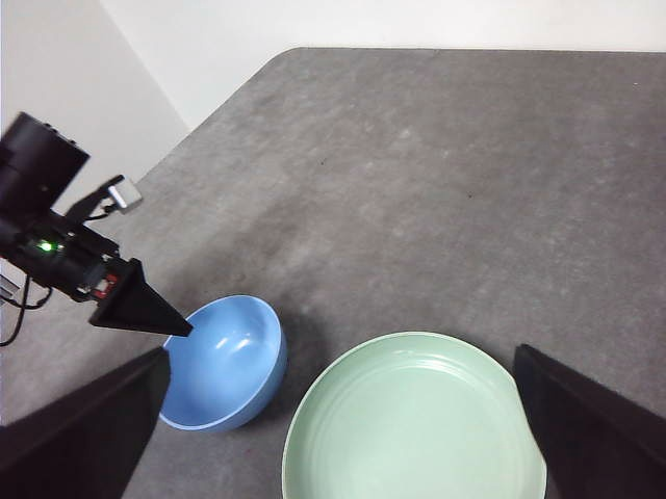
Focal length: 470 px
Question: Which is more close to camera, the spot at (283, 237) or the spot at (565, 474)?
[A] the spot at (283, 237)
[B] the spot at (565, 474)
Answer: B

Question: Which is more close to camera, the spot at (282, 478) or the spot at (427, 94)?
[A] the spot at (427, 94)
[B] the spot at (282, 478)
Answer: B

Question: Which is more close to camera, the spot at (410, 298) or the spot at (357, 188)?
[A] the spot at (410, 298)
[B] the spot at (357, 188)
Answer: A

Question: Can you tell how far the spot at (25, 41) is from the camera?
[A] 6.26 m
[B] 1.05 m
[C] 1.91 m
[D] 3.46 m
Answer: B

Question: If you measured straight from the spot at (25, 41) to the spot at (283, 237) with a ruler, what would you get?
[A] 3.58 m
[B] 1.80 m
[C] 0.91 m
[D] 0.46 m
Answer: C

